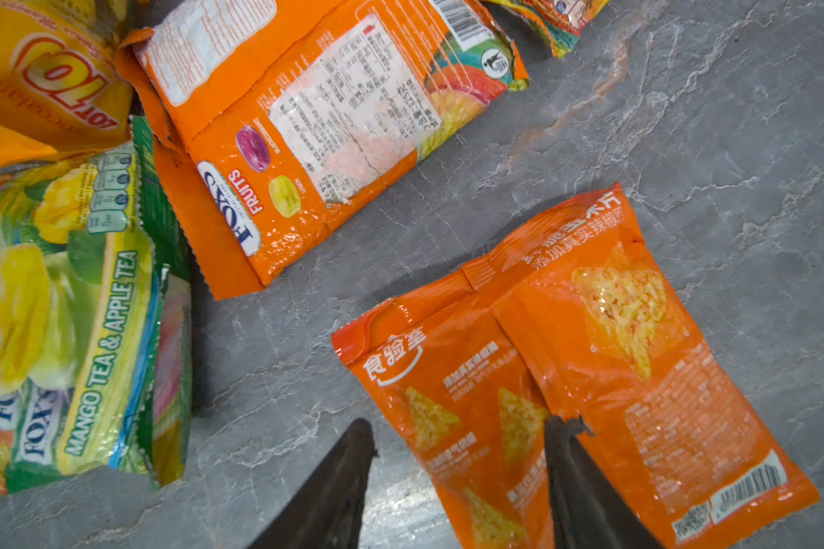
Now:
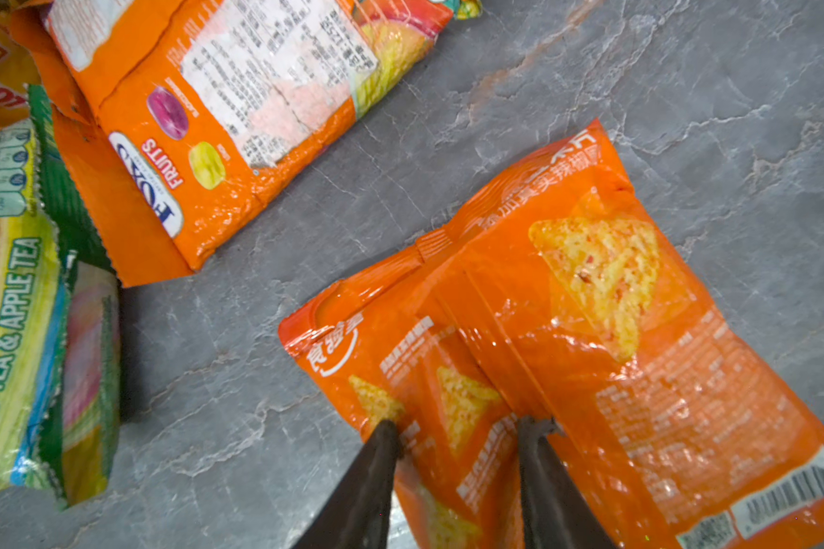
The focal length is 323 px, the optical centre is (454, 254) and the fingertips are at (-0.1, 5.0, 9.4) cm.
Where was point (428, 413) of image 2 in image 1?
[484, 428]
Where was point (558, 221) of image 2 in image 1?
[594, 269]
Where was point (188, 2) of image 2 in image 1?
[282, 59]
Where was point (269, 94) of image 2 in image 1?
[346, 140]
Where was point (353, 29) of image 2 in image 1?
[424, 95]
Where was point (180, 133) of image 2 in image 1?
[262, 166]
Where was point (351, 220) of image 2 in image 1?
[402, 248]
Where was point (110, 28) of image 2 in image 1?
[209, 73]
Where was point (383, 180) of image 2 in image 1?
[431, 216]
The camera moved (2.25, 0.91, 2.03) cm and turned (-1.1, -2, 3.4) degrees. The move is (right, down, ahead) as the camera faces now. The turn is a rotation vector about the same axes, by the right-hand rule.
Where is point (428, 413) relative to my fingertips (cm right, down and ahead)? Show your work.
Match in image 1: (484, 428)
Lens distortion: small
Corrected for the turn = (484, 428) rotated by (1.1, 2, -3.4) degrees = (505, 418)
Disparity in x = 505 - 428 = 77 px
Pixels from centre = 505 - 454 = 51 px
Depth = (focal length × move right - pixels from centre × move ahead) / disparity = (323 × 2.25 - 51 × 2.03) / 77 = (726.75 - 103.53) / 77 = 623.22 / 77 = 8.1 cm
Right of the camera ≈ -0.7 cm
Down from the camera ≈ 3.7 cm
From the fingertips = (right, down, depth) - fingertips = (-0.7, 3.7, 8.1) - (-0.1, 5.0, 9.4) = (-0.6, -1.3, -1.3) cm
Between the fingers? maybe
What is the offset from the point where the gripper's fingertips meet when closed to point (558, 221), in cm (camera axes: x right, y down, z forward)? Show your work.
Match in image 1: (594, 269)
Lens distortion: small
Corrected for the turn = (594, 269) rotated by (1.1, 2, -3.4) degrees = (608, 254)
Disparity in x = 608 - 558 = 50 px
Pixels from centre = 608 - 454 = 154 px
Depth = (focal length × move right - pixels from centre × move ahead) / disparity = (323 × 2.25 - 154 × 2.03) / 50 = (726.75 - 312.62) / 50 = 414.13 / 50 = 8.3 cm
Right of the camera = (x - centre x) × depth / focal length = (558 - 454) × 8.3 / 323 = 2.7 cm
Down from the camera = (y - centre y) × depth / focal length = (221 - 254) × 8.3 / 323 = -0.8 cm
From the fingertips = (right, down, depth) - fingertips = (2.7, -0.8, 8.3) - (-0.1, 5.0, 9.4) = (2.8, -5.8, -1.1) cm
Between the fingers? no
